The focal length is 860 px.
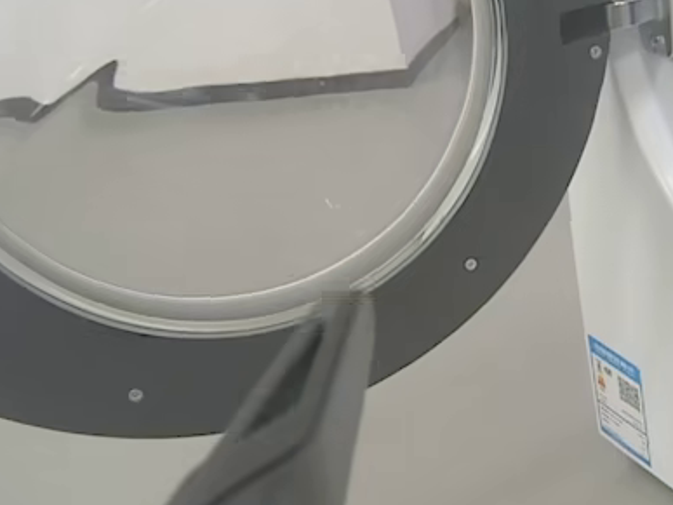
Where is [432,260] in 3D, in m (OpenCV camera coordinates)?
(0.055, 0.005, 0.509)

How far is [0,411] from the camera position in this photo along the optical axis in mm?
488

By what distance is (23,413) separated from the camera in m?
0.49

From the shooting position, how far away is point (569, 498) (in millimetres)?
731

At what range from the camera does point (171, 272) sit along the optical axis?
1.525ft

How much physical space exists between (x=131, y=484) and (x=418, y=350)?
490 mm

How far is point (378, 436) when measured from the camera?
0.88 m

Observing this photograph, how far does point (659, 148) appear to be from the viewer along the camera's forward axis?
0.53 meters

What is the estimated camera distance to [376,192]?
484mm

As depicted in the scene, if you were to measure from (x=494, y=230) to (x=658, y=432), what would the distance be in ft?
0.87

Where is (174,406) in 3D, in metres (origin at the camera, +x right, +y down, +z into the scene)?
(-0.091, 0.087, 0.513)

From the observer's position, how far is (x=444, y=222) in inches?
19.70

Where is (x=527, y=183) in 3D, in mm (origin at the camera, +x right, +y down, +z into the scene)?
(113, -42, 507)

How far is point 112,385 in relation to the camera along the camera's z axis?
499mm
